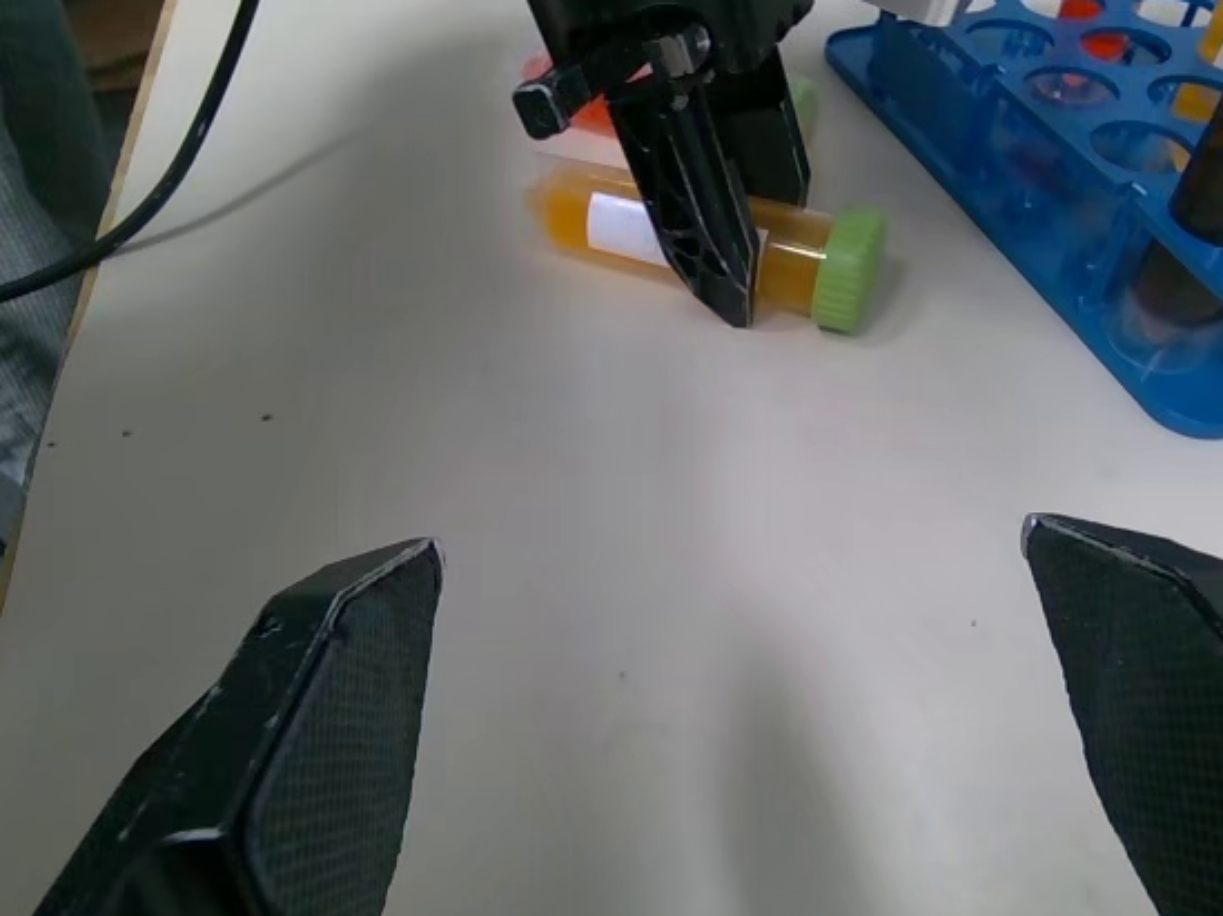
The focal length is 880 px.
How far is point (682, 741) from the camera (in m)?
0.174
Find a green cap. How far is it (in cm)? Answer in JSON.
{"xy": [861, 232], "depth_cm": 24.3}
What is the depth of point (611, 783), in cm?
16.8
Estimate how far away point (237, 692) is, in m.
0.065
